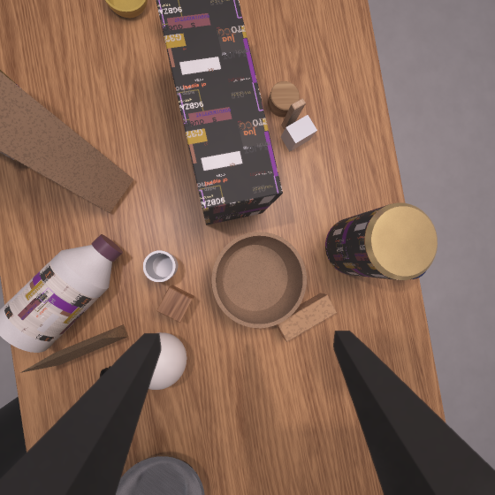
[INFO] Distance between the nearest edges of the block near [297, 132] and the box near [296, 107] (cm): 0.6
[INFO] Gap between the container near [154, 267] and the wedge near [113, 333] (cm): 6.6
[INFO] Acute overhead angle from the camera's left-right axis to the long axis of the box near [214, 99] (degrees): 77
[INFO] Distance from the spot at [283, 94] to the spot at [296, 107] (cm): 4.6
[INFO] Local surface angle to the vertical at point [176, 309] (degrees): 90
